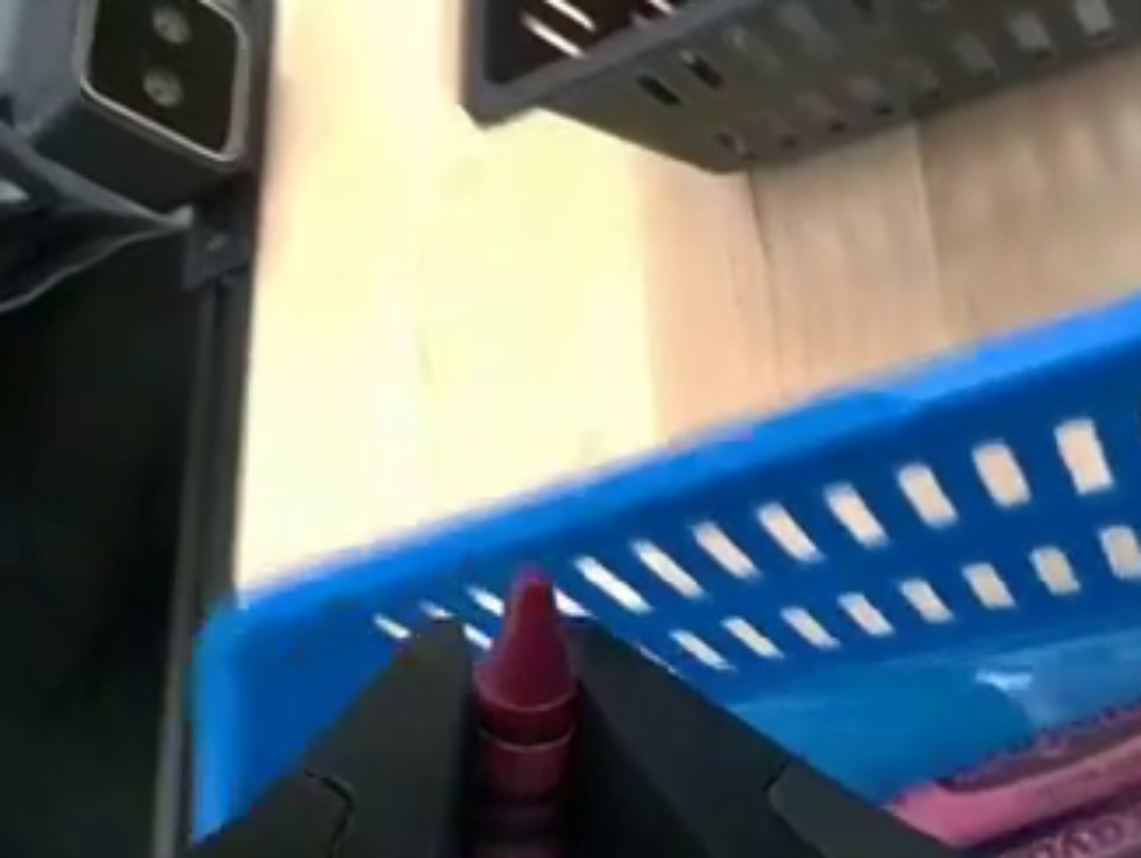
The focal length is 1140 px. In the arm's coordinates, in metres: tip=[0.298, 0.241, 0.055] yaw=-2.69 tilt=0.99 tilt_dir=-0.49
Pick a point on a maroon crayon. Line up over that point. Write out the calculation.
Maroon crayon: at (509, 789)
Spot straight below the gripper: (801, 731)
Gap right in the image ~ 0.008 m (measured parallel to the ground, though from here the point appears left of the landing spot)
Gap up in the image ~ -0.015 m
Image right, in the arm's axes = (cos(yaw), sin(yaw)) = (cos(-2.69), sin(-2.69)) = (-0.900, -0.436)
Image up, in the arm's axes = (-sin(yaw), cos(yaw)) = (0.436, -0.900)
Move = gap right * image right + gap up * image up = 0.008 * (-0.900, -0.436) + (-0.015) * (0.436, -0.900) = (-0.014, 0.010) m
Target = tip + move = (0.298, 0.241) + (-0.014, 0.010) = (0.284, 0.251) m
Distance to move = sqrt((-0.014)**2 + 0.010**2) = 0.017 m
Lined up before moving (within 0.02 m)? 0.017 < 0.02, so yes
